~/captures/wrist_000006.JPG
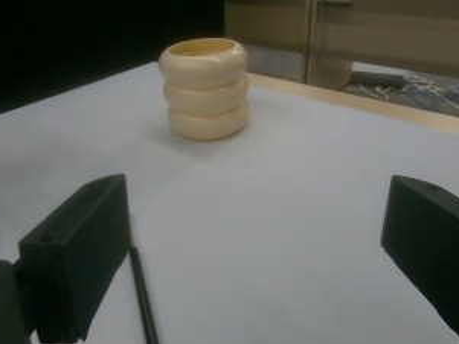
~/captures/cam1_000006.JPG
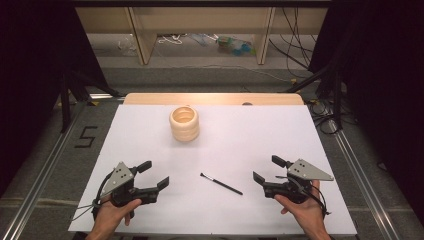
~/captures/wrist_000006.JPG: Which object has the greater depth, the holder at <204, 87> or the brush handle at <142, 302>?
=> the holder
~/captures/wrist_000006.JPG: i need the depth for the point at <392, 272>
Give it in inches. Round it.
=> 9 inches
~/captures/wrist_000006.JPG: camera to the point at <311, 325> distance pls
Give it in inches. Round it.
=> 8 inches
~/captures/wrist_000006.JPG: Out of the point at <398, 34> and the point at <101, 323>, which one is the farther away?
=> the point at <398, 34>
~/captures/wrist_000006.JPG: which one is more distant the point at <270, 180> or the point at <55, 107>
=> the point at <55, 107>
